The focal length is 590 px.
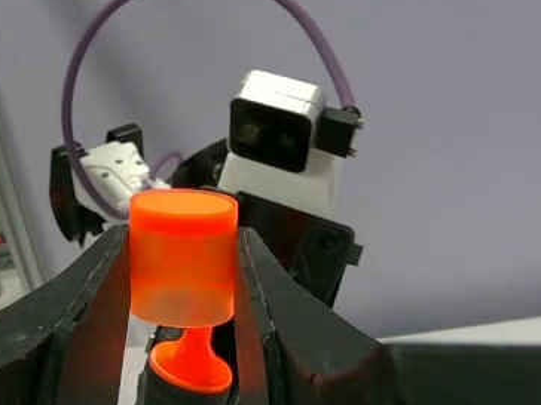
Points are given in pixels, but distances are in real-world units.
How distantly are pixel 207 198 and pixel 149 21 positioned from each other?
25.32 inches

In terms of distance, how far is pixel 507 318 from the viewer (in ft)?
2.97

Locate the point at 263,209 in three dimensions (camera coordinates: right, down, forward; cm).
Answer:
(-0.4, 0.3, 28.0)

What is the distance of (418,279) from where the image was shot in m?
0.87

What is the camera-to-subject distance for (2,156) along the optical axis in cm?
78.7

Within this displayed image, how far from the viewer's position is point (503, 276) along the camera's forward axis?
0.88 m

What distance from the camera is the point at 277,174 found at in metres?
0.30

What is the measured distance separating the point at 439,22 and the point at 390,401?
78.2 centimetres

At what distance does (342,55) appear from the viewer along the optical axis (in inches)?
29.78

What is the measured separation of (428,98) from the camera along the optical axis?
78.3 cm

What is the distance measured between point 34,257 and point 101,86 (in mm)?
286

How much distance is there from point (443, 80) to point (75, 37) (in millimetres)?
483

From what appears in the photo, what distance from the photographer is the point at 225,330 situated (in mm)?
248

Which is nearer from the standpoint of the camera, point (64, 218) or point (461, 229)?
point (64, 218)

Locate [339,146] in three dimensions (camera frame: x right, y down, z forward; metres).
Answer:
(0.033, -0.028, 0.286)

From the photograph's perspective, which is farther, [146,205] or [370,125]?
[370,125]

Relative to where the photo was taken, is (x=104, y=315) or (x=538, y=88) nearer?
(x=104, y=315)

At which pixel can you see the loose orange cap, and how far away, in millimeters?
(183, 254), 131 millimeters
